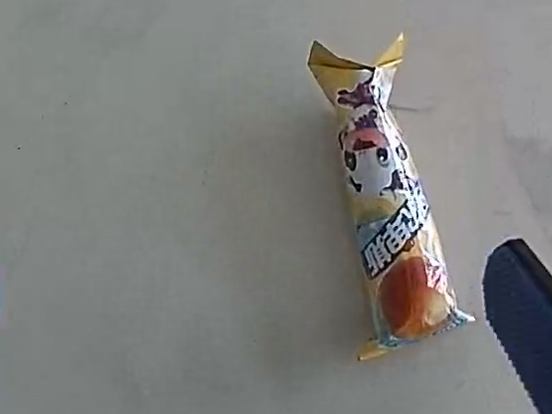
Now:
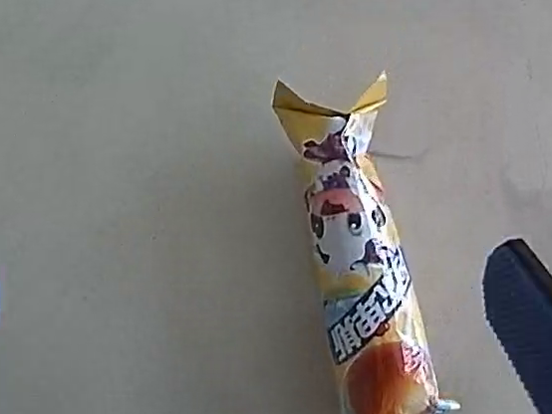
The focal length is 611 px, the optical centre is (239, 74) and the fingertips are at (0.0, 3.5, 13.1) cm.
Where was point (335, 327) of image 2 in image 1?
[368, 246]
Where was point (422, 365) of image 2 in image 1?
[442, 279]
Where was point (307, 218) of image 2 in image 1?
[341, 155]
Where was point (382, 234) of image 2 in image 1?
[405, 166]
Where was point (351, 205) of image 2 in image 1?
[378, 141]
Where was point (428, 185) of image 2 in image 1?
[438, 133]
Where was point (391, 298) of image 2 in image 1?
[414, 219]
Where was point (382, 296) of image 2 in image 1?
[407, 217]
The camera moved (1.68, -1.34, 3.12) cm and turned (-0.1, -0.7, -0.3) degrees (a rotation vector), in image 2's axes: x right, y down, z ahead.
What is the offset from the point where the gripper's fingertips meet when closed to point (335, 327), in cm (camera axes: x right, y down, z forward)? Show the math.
Match in image 1: (368, 246)
Lens distortion: too large to triangulate
Estimated depth ≈ 15.0 cm
Right of the camera ≈ 2.5 cm
Down from the camera ≈ 6.7 cm
From the fingertips = (right, down, depth) − fingertips = (2.5, 6.7, 15.0) − (0.0, 3.5, 13.1) = (2.5, 3.2, 1.9) cm
Would the fingertips close on that exact spot? no
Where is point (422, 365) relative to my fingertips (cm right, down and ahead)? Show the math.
Match in image 1: (442, 279)
Lens distortion: too large to triangulate
Estimated depth ≈ 14.3 cm
Right of the camera ≈ 4.8 cm
Down from the camera ≈ 7.7 cm
From the fingertips = (right, down, depth) − fingertips = (4.8, 7.7, 14.3) − (0.0, 3.5, 13.1) = (4.8, 4.2, 1.2) cm
Would the fingertips close on that exact spot? no
